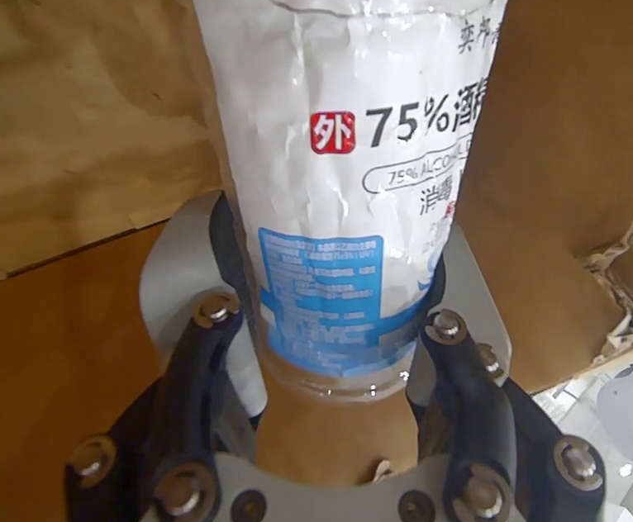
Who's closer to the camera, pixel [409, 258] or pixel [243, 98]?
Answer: pixel [243, 98]
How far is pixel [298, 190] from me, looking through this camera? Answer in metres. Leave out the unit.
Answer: 0.077
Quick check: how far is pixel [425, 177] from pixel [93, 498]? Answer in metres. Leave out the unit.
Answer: 0.083
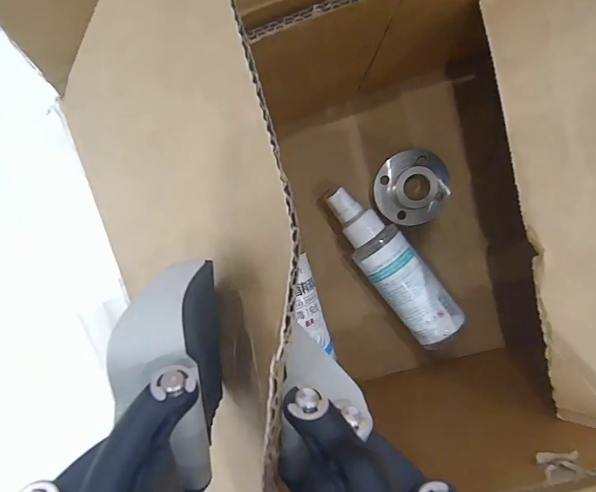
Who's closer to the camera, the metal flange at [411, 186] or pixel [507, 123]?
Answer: pixel [507, 123]
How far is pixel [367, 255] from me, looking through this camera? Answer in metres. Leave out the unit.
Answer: 0.271
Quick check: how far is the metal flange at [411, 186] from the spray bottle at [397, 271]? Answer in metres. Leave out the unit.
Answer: 0.061
